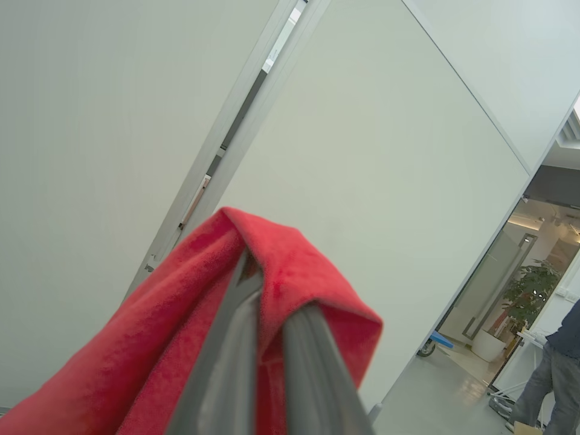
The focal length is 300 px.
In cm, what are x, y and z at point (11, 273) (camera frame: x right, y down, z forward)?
(-50.2, 10.2, 47.4)

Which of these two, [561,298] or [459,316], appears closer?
[561,298]

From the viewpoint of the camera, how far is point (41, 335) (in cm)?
53.0

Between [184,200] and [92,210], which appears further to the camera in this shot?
[184,200]

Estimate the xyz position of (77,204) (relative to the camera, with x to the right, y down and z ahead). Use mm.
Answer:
(-382, -23, 494)

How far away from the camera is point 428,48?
73.8 cm

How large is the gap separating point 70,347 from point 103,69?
0.547 m

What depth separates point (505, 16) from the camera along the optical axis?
2.774 ft

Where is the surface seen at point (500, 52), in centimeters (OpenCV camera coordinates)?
(59.8, -47.1, 87.7)

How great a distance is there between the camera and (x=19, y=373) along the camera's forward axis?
1.737 ft

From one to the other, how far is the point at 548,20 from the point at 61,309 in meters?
1.528

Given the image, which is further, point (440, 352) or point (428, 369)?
point (440, 352)

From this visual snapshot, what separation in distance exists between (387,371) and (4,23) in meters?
1.350

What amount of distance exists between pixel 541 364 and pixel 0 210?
10.653 ft

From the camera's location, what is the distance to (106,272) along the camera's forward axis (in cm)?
55.5

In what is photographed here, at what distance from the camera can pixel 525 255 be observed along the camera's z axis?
4.068 m

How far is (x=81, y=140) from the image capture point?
466 mm

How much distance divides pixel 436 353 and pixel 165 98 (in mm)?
3710

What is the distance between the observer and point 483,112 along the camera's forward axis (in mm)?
914

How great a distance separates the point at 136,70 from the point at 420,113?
675 millimetres

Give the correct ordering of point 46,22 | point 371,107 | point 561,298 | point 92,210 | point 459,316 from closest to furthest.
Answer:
1. point 46,22
2. point 92,210
3. point 371,107
4. point 561,298
5. point 459,316

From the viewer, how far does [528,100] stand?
39.76 inches

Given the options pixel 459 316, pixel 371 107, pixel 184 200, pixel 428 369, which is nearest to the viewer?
pixel 184 200
